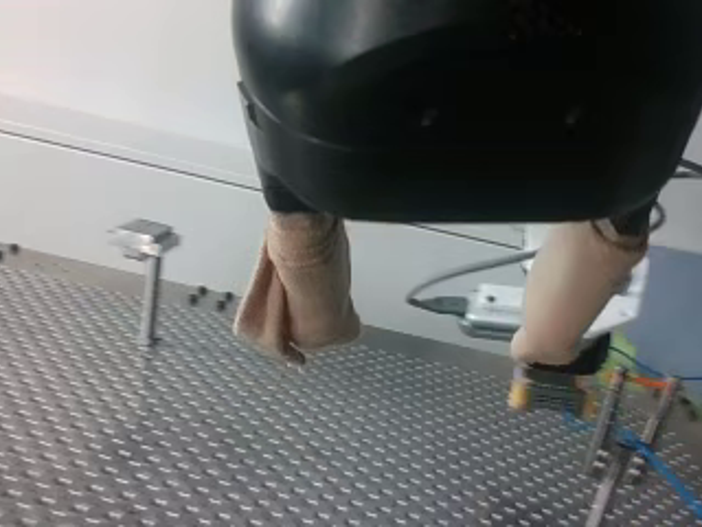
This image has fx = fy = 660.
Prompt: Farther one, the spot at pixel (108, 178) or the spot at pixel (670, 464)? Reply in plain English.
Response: The spot at pixel (108, 178) is deeper.

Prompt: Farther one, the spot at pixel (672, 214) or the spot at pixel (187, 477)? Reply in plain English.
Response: The spot at pixel (672, 214) is deeper.

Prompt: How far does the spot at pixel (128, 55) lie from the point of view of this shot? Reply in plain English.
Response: 1320 millimeters, roughly.

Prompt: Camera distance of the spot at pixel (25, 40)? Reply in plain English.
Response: About 1336 millimeters.

